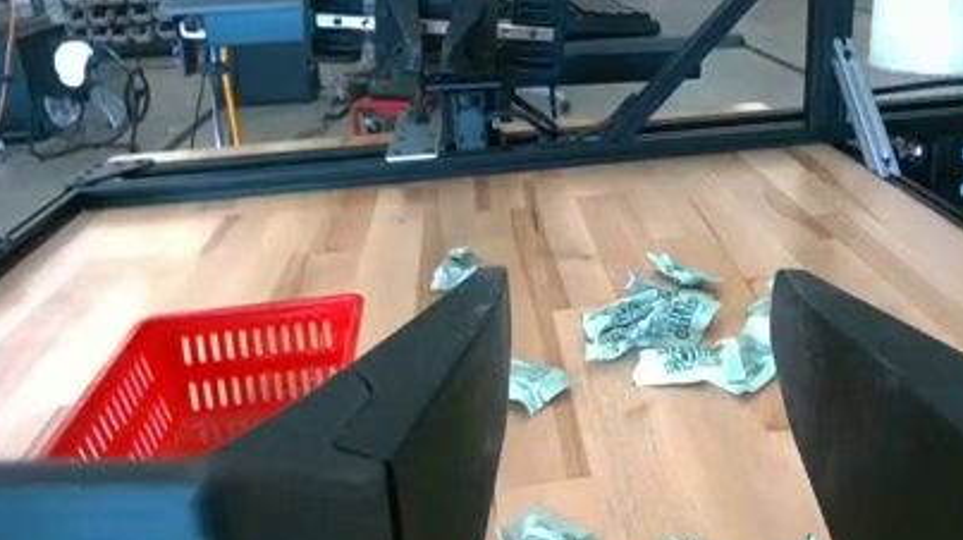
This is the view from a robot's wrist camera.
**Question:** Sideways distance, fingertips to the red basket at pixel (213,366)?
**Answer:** About 6.8 inches to the left.

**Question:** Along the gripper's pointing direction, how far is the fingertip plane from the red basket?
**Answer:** 7.8 inches in the pointing direction.

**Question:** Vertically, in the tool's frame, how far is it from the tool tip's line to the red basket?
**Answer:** 5.8 inches down in the tool frame.

